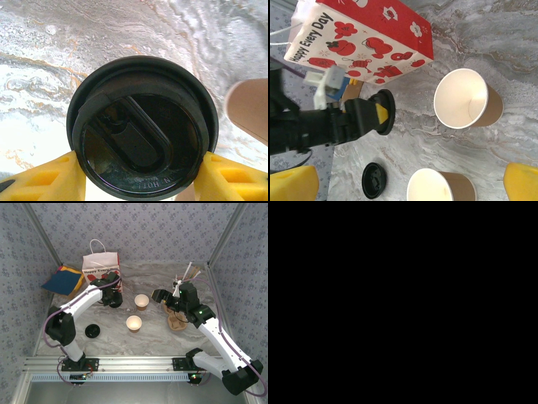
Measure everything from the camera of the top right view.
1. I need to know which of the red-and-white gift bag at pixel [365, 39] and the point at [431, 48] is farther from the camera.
The point at [431, 48]
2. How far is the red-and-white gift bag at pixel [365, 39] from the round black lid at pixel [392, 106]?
139 mm
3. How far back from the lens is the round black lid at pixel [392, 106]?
345 mm
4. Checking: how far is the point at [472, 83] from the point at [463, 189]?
165 mm
